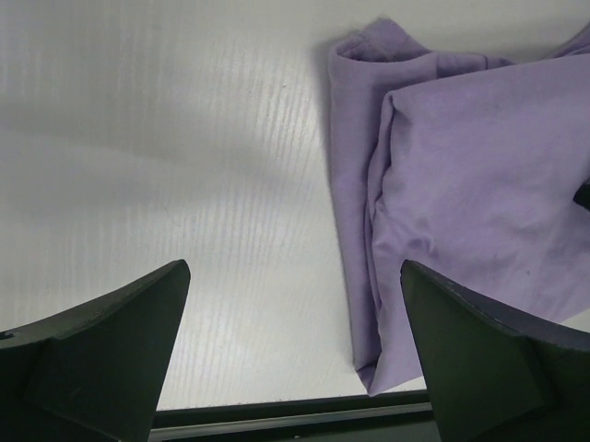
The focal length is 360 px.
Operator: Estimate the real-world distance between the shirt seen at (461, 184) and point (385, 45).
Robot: 0.087 metres.
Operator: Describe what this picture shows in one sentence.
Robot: A folded piece of purple fabric lies on a pale wood-grain surface, with the two dark fingers of a gripper reaching in from the bottom corners.
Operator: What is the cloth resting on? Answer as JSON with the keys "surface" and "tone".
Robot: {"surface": "flat tabletop-like surface", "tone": "pale"}
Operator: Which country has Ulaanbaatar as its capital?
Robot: Mongolia
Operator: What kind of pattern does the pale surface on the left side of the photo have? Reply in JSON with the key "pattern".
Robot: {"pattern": "fine wood grain"}
